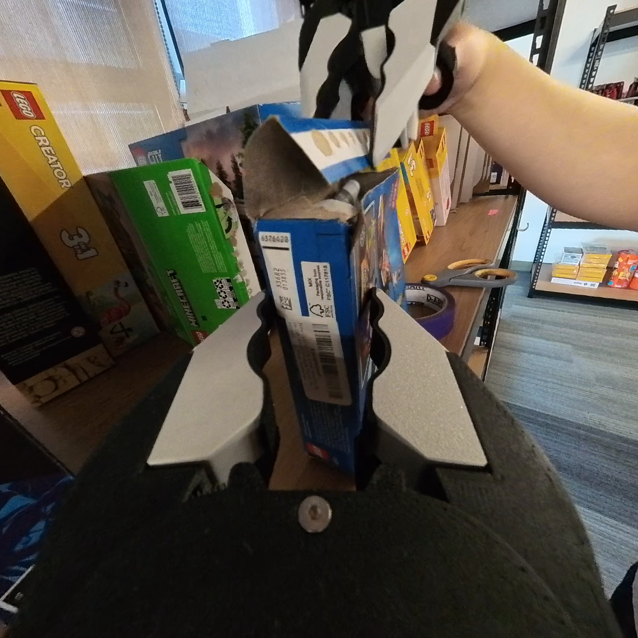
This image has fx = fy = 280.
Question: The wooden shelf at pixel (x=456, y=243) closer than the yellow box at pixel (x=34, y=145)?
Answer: no

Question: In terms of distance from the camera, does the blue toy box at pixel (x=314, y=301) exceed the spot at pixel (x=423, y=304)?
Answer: no

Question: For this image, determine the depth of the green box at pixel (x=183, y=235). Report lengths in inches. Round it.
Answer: approximately 10 inches

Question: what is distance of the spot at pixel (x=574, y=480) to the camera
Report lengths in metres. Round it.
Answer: approximately 1.20 metres

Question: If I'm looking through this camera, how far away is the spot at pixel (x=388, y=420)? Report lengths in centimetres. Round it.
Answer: approximately 7 centimetres

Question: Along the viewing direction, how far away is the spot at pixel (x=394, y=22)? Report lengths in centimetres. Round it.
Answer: approximately 15 centimetres

